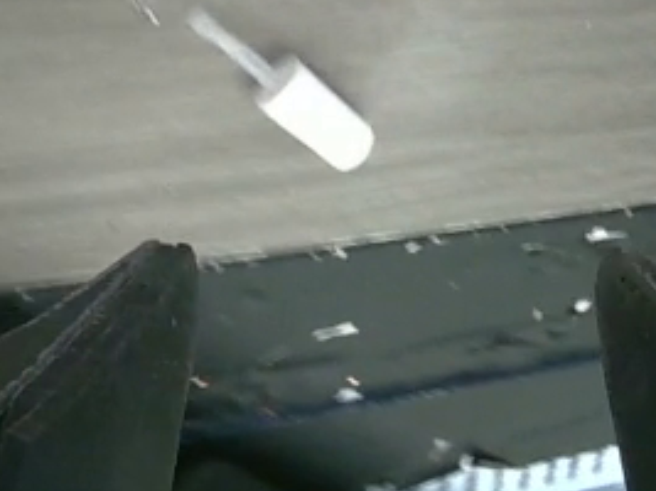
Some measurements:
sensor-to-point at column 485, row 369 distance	33.5 cm.
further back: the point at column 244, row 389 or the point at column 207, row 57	The point at column 244, row 389.
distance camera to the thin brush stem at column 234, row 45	25.1 cm.
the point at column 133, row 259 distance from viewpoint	14.5 cm.
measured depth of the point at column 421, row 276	30.7 cm.
